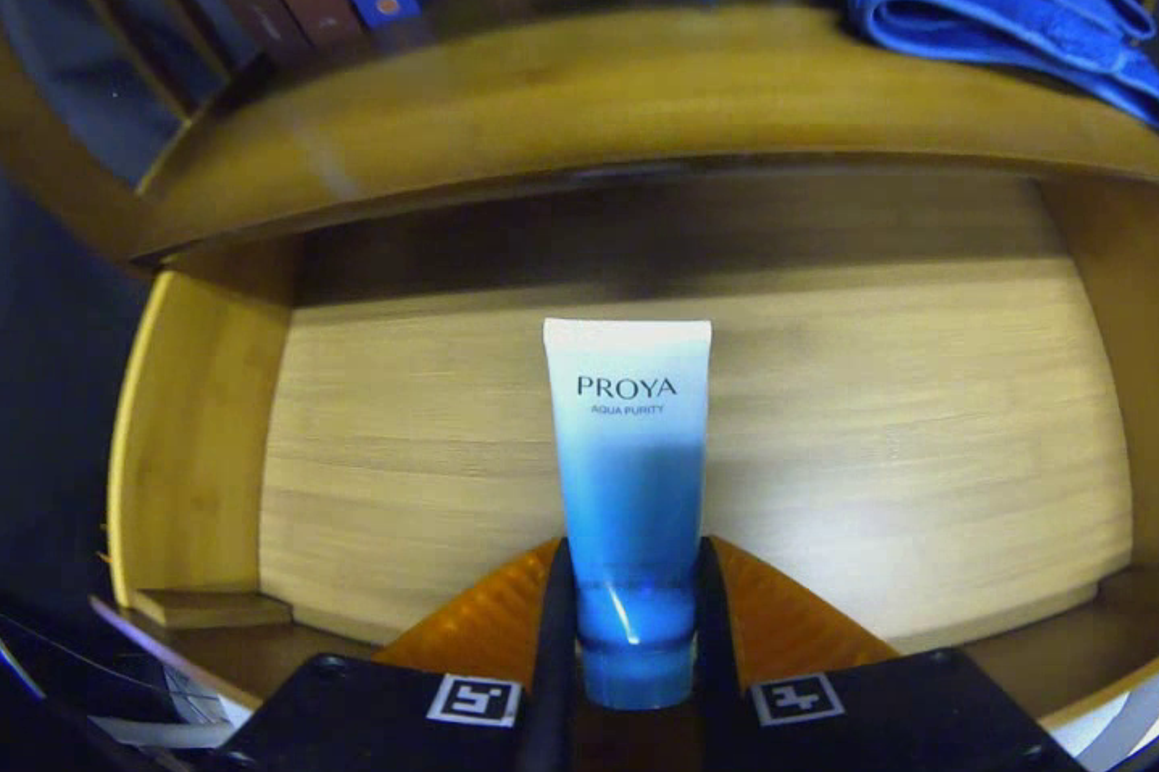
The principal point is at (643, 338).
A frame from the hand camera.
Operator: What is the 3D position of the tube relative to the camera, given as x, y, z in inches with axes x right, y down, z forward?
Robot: [-0.1, 1.6, 5.0]
